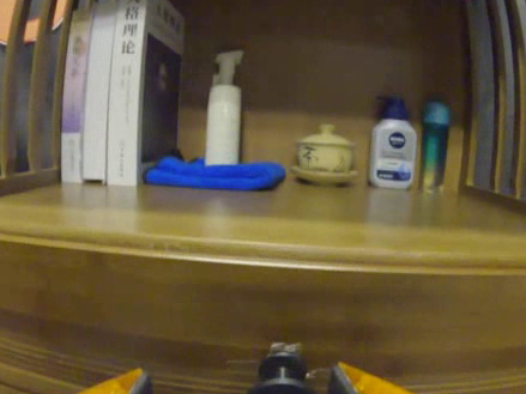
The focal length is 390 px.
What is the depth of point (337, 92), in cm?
50.8
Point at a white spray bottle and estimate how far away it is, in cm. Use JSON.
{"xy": [225, 109], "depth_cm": 48.1}
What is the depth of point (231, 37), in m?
0.499
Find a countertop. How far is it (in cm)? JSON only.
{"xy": [279, 226], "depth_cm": 24.5}
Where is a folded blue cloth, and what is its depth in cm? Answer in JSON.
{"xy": [216, 174], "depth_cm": 41.3}
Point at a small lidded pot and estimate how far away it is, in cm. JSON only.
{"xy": [326, 152], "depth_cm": 45.7}
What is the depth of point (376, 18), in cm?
47.1
